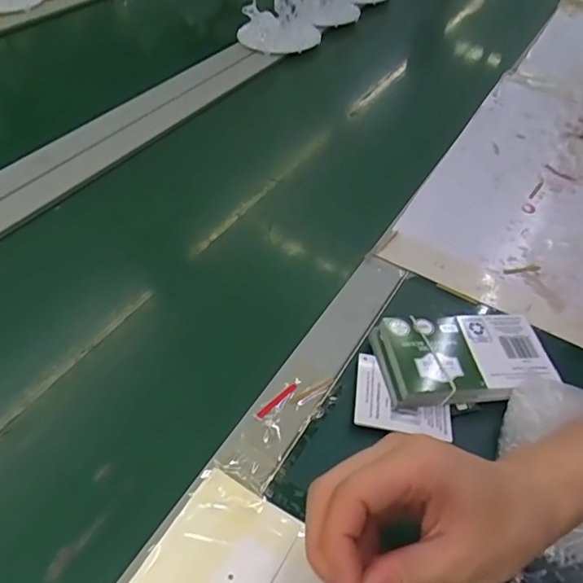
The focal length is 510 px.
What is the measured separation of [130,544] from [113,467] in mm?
160

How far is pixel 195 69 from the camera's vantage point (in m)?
0.823

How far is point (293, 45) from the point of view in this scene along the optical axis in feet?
2.414

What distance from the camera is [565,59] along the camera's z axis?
0.871 metres

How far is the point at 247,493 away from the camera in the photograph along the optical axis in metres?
0.328

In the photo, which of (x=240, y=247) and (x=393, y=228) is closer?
(x=393, y=228)

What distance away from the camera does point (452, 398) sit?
1.230 feet

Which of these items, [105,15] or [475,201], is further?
[105,15]

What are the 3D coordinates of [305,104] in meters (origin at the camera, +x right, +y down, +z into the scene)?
(0.026, -0.335, 0.907)

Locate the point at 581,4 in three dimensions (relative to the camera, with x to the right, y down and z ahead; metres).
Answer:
(0.591, -0.584, 1.030)

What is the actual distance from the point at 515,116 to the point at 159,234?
71.7 cm

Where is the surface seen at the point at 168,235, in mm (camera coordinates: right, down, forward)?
(-266, -120, 1090)

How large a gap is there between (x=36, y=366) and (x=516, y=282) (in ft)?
2.965

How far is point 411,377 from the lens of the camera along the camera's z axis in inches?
14.58

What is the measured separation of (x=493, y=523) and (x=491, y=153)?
0.499 m

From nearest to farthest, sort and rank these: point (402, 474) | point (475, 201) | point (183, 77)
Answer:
point (402, 474) < point (475, 201) < point (183, 77)

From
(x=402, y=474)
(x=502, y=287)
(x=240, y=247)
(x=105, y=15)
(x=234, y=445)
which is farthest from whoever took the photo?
(x=240, y=247)

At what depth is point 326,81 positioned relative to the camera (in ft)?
2.868

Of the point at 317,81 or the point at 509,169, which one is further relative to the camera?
the point at 317,81

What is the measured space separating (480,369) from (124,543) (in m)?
0.903

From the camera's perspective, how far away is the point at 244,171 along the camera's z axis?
1.021 m

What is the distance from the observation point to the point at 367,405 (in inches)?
14.53

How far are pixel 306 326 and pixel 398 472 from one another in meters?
1.066
